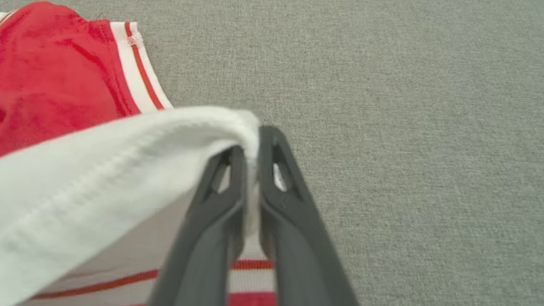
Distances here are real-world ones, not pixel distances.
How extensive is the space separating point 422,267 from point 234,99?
0.400 feet

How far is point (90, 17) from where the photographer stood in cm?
25.8

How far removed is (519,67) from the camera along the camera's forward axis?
0.910 feet

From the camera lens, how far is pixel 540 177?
8.78 inches

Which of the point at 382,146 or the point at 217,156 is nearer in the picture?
the point at 217,156

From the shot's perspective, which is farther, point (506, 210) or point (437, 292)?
point (506, 210)

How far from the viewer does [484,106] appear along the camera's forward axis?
24.9 centimetres

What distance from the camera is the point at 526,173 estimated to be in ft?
0.732

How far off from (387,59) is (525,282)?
141 millimetres

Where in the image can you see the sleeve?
[36,209]

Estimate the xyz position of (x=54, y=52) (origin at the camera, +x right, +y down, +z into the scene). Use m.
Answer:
(-0.121, -0.055, 0.214)

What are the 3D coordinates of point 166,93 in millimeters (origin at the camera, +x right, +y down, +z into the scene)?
(-59, -33, 223)

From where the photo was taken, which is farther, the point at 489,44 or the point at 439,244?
the point at 489,44

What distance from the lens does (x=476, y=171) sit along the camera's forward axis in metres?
0.219

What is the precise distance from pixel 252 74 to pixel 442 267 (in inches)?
5.39

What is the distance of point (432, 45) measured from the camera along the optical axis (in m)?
0.279

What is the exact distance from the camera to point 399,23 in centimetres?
29.1

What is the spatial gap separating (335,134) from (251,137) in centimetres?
13.5
